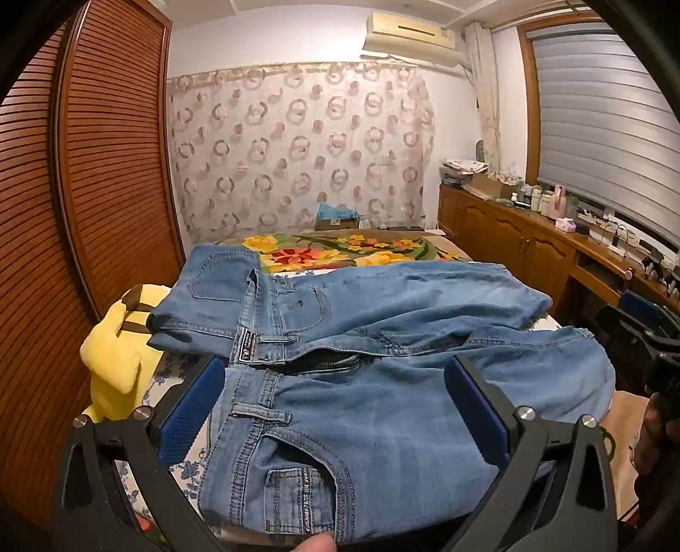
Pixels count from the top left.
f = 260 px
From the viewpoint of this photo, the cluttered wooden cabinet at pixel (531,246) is 122.2 cm away.
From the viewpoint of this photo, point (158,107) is 78.7 cm away.
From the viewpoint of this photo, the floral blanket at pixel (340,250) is 130.9 cm away.
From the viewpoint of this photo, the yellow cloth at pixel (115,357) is 36.3 cm away.
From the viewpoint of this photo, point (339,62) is 151.6 cm away.
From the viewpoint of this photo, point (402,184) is 206.0 cm away.
